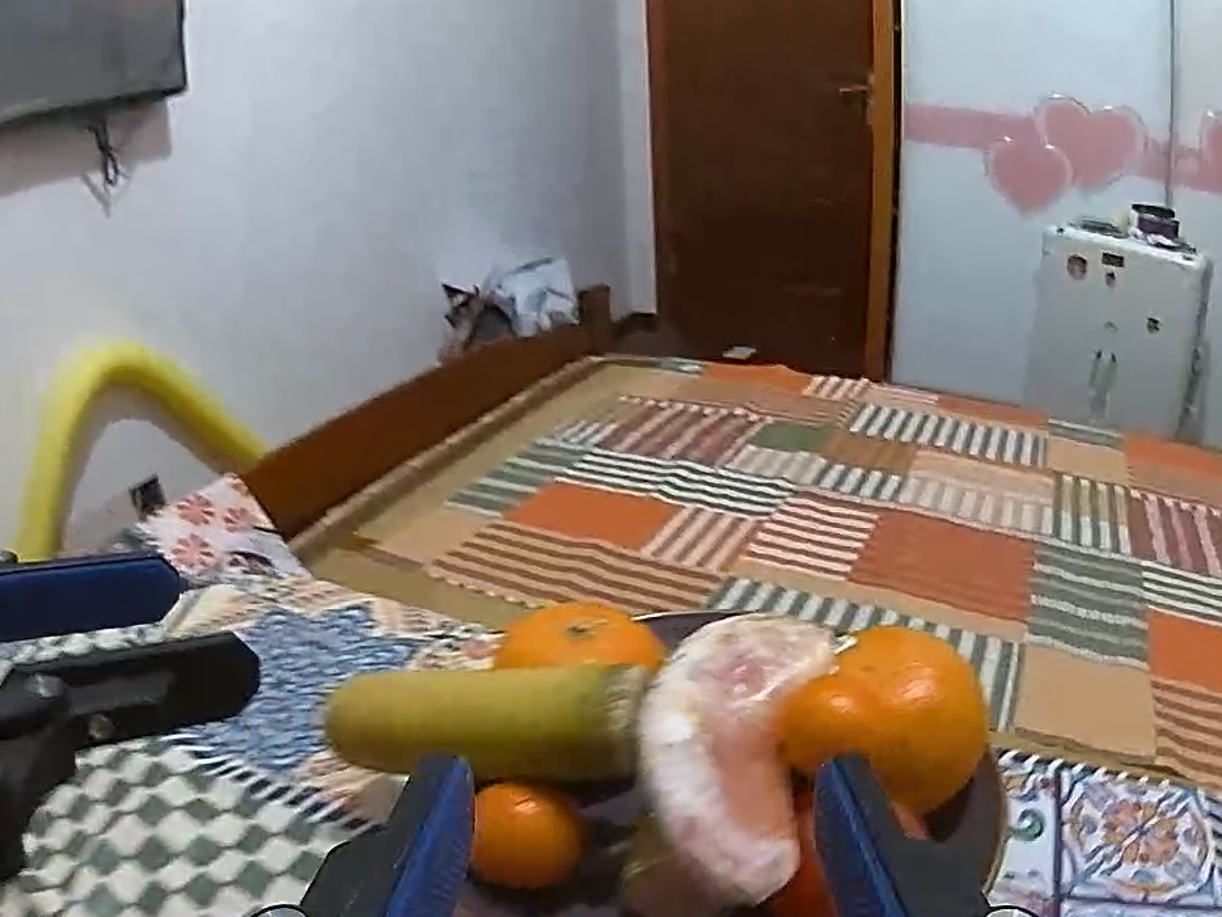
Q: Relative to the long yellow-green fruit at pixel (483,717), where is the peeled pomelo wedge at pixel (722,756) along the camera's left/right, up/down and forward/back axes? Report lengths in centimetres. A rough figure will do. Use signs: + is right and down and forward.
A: [+7, +1, -2]
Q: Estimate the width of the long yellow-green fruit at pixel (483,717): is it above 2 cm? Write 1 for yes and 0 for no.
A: 1
